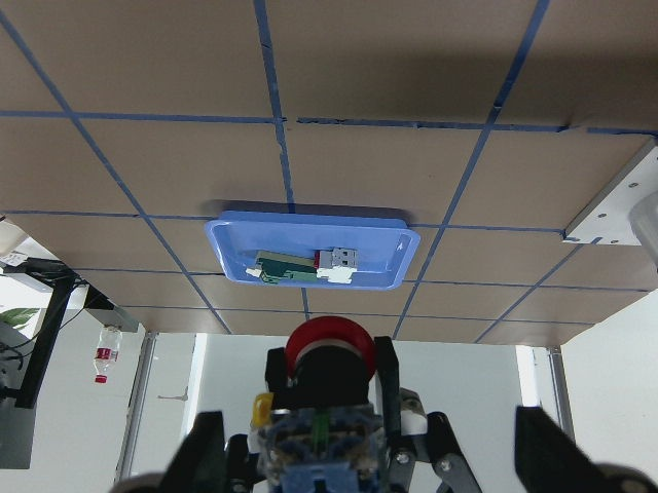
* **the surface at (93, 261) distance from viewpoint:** 937 mm
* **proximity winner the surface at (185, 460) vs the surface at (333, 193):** the surface at (185, 460)
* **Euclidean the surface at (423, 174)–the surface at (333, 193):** 130 mm
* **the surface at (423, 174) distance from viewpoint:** 626 mm
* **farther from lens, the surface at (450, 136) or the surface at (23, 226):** the surface at (23, 226)
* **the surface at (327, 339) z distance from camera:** 188 mm
